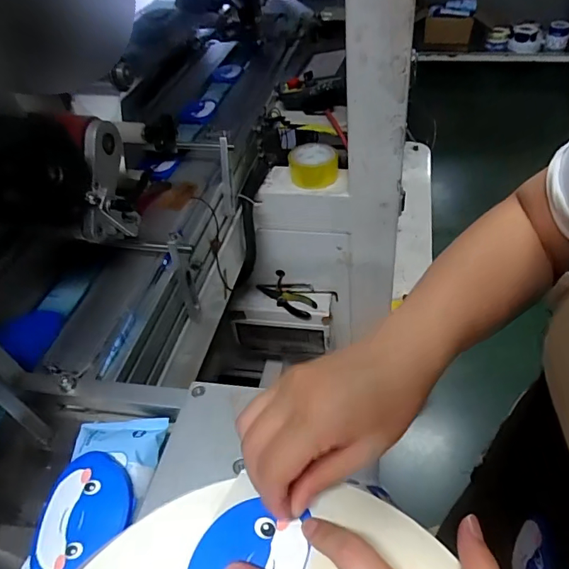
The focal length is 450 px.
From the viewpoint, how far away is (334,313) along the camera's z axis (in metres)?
1.08

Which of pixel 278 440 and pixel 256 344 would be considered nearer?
pixel 278 440

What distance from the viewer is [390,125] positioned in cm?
73.5

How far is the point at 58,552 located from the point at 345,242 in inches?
28.16

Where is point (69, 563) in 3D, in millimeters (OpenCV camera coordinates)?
(-159, 209, 357)

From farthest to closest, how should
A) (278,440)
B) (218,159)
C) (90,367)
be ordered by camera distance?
(218,159) > (90,367) > (278,440)

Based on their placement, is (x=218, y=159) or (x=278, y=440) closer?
(x=278, y=440)

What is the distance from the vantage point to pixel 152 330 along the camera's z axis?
0.59 metres

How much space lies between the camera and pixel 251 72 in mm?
1073

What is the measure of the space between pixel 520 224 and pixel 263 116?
28.88 inches

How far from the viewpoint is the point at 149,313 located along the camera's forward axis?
1.924 feet

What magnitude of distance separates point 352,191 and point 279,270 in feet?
0.99

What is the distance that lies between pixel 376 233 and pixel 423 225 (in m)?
1.04

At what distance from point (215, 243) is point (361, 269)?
1.171ft

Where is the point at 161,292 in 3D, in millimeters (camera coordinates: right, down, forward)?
(-159, 9, 613)

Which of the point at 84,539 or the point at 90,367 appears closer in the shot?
the point at 84,539

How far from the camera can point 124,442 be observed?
43.0 cm

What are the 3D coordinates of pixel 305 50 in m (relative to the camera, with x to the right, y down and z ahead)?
(0.063, -0.634, 1.208)

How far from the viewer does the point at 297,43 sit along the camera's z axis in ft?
3.99

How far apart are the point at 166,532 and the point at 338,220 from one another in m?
0.71

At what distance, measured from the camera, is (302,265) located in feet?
3.36

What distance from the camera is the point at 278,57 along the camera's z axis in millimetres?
1140

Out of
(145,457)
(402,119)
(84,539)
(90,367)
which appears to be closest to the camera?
(84,539)
